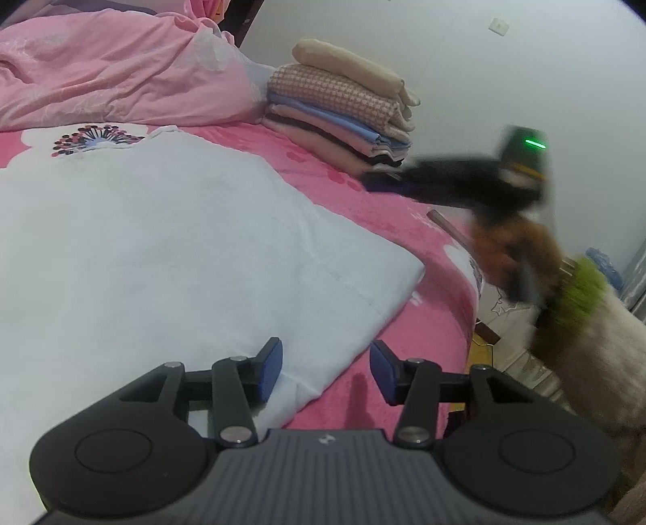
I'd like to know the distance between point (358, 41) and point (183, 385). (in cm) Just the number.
168.9
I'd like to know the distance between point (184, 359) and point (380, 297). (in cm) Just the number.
15.3
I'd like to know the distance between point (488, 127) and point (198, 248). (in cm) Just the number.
139.8
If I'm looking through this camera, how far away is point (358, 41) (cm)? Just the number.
120.2
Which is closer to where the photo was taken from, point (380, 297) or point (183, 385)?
point (183, 385)
